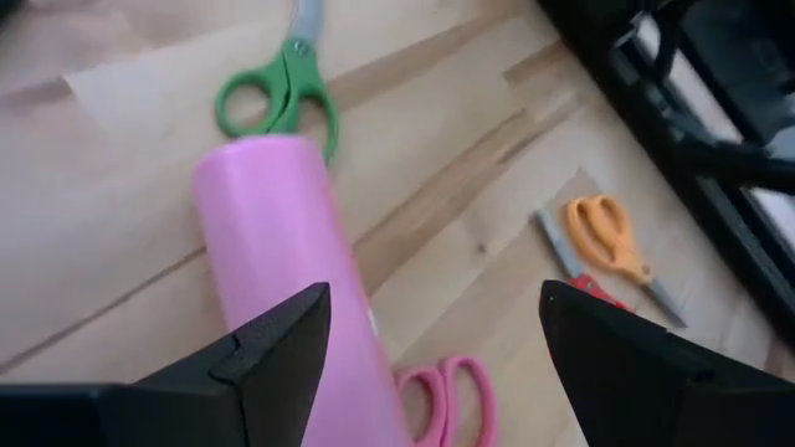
lateral and vertical gripper move to the pink paint bottle - left by 2.0 inches; up by 0.2 inches
fingertip plane to the pink paint bottle - 1.0 inches
